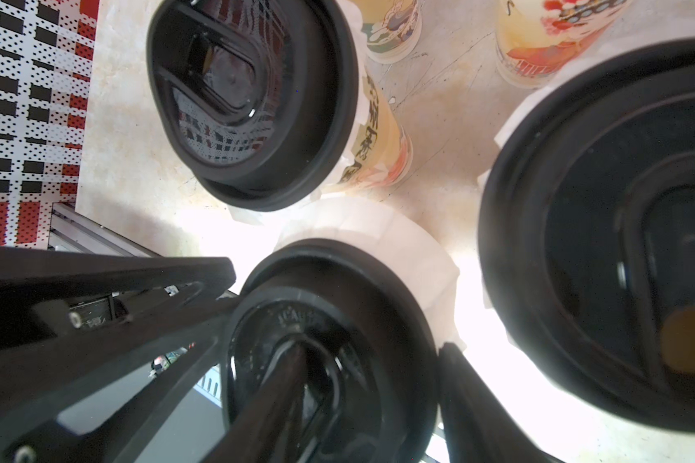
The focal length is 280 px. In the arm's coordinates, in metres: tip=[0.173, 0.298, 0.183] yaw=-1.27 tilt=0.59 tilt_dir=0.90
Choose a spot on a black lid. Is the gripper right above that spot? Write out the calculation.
Black lid: at (314, 293)
Where the gripper would land: (371, 369)
Offset right in the image ≈ -0.014 m
Offset up in the image ≈ 0.026 m
Image right, in the arm's axes = (cos(yaw), sin(yaw)) = (cos(-1.27), sin(-1.27)) = (0.296, -0.955)
Image up, in the arm's axes = (-sin(yaw), cos(yaw)) = (0.955, 0.296)
Move = offset right × image right + offset up × image up = -0.014 × (0.296, -0.955) + 0.026 × (0.955, 0.296) = (0.021, 0.021) m
New position = tip + move = (0.173, 0.298) + (0.021, 0.021) = (0.194, 0.319) m
Distance to move = √(0.021² + 0.021²) = 0.030 m
Lined up (within 0.02 m)? 0.030 ≥ 0.02, so no
